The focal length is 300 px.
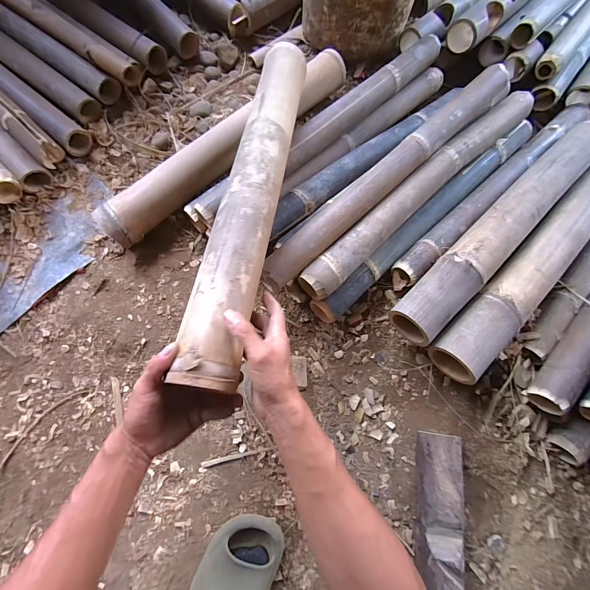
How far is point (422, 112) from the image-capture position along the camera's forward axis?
0.690m

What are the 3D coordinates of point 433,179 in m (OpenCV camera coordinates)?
(0.261, -0.218, 0.565)

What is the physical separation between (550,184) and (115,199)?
80.8 centimetres

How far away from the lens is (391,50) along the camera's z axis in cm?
75.1

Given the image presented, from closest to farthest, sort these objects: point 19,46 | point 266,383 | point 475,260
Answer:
1. point 266,383
2. point 475,260
3. point 19,46

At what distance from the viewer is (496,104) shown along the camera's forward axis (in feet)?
2.163

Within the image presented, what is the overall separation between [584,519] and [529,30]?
0.984 m

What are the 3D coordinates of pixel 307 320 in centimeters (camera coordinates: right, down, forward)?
(2.4, 5.0, 60.3)

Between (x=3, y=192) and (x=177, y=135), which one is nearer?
(x=3, y=192)

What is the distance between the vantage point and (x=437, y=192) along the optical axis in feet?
1.988

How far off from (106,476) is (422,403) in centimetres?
50.5

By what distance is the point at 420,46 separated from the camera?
2.157 feet

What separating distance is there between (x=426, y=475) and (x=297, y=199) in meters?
0.524

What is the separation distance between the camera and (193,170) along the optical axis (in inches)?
22.59

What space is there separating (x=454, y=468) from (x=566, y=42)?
934 millimetres

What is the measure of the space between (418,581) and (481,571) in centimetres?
34.1

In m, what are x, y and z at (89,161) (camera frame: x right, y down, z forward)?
(-0.458, -0.299, 0.668)

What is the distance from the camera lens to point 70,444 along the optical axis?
0.530 m

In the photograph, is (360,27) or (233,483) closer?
(233,483)

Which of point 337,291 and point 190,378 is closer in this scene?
point 190,378

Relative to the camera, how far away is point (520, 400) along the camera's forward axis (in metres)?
0.544

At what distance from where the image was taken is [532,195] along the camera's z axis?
552 millimetres

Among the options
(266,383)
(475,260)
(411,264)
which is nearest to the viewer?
(266,383)
